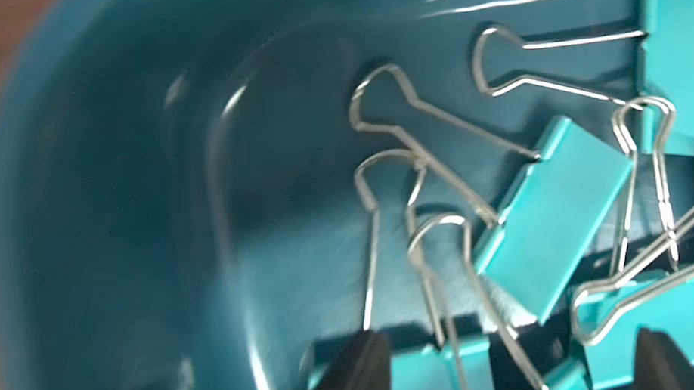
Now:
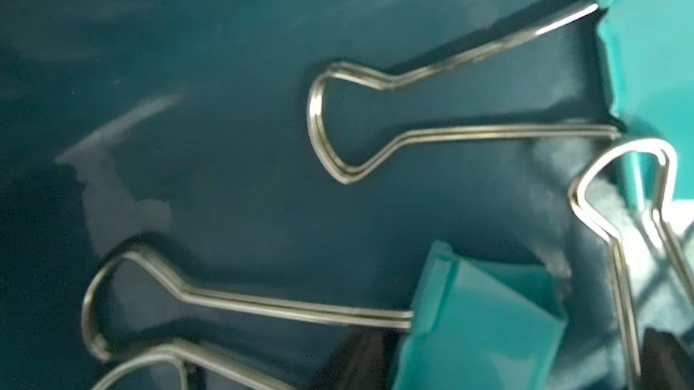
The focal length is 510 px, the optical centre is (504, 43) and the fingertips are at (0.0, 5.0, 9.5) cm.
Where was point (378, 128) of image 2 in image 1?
[509, 69]
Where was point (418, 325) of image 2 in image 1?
[542, 155]
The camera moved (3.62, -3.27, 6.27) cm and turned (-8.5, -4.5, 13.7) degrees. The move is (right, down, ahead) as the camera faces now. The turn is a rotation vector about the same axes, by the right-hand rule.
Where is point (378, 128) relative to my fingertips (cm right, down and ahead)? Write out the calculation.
Match in image 1: (509, 69)
Lens distortion: small
Without the rotation = (509, 69) rotated by (8.5, 4.5, -13.7) degrees = (546, -13)
Parallax in x = 546 - 378 = 168 px
Pixels from centre = 546 - 504 = 42 px
Depth = (focal length * move right - pixels from centre * move ahead) / parallax = (510 * 3.62 - 42 * 6.27) / 168 = (1846.2 - 263.34) / 168 = 1582.86 / 168 = 9.4 cm
Right of the camera = (x - centre x) * depth / focal length = (378 - 504) * 9.4 / 510 = -2.3 cm
Down from the camera = (y - centre y) * depth / focal length = (128 - 43) * 9.4 / 510 = 1.6 cm
From the fingertips = (right, down, depth) - fingertips = (-2.3, 1.6, 9.4) - (0.0, 5.0, 9.5) = (-2.3, -3.4, -0.1) cm
If I closed now, would that point be between the fingertips? no
